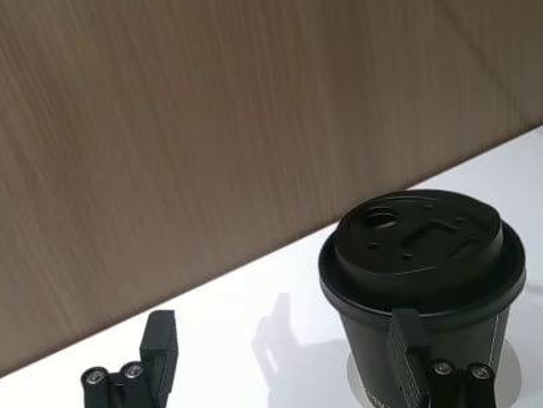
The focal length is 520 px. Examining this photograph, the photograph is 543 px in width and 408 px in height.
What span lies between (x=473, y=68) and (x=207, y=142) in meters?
0.252

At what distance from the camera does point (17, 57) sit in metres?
0.302

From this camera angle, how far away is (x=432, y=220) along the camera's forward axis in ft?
0.757

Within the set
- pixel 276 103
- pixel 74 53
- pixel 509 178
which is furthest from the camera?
pixel 509 178

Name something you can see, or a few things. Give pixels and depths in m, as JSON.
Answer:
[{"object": "cup", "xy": [424, 278], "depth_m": 0.202}]

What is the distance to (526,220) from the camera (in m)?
0.397

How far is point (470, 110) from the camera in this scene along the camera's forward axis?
481 millimetres

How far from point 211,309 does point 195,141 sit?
123mm

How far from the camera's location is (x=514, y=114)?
1.679ft

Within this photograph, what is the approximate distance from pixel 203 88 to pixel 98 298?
0.170 metres

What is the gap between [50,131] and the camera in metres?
0.324

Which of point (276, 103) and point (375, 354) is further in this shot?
point (276, 103)

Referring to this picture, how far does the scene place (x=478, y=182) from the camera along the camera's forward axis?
456 mm

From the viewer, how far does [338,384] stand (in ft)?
0.975

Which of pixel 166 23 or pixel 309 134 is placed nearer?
pixel 166 23

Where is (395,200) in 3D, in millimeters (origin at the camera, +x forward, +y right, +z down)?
(252, 59, -1)

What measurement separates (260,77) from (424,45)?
149 millimetres

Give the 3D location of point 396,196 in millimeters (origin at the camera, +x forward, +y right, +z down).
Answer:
(252, 60, -3)
